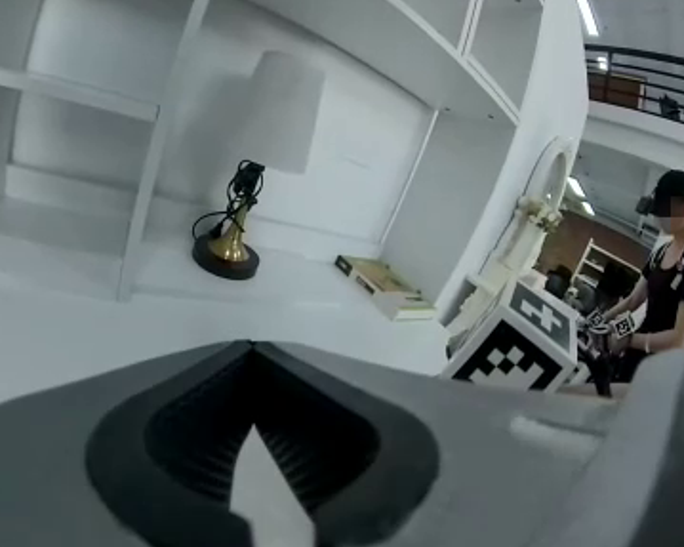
**Let me know the depth of the surface at (4, 155).**
About 232 mm

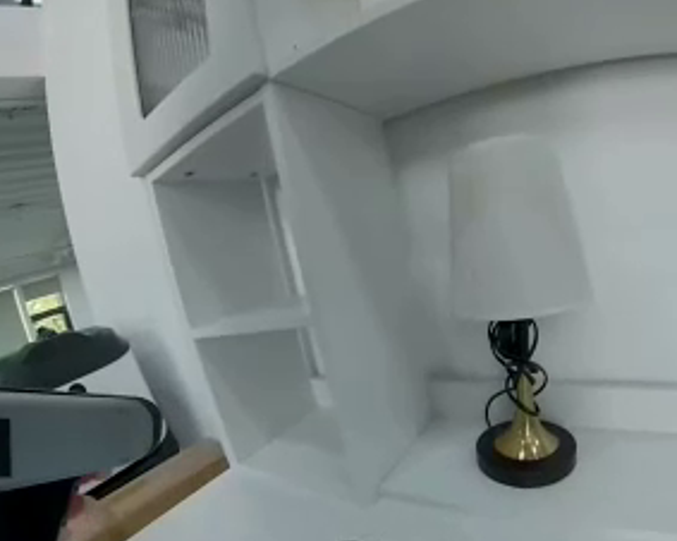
**Let me know the depth of the surface at (242, 149).**
About 510 mm

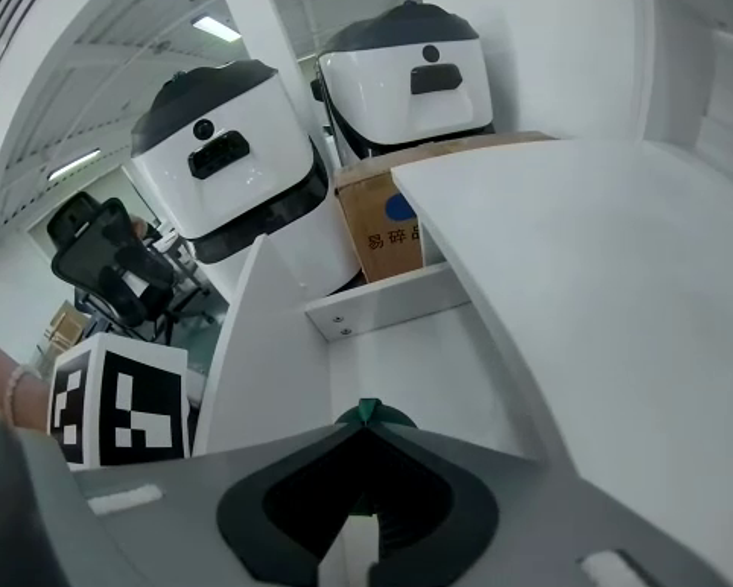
**Let me know the depth of the surface at (216, 231).**
About 619 mm

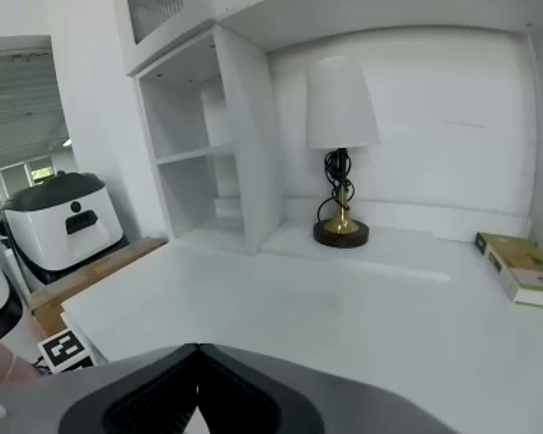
**Let me know the depth of the surface at (16, 142).**
About 2387 mm

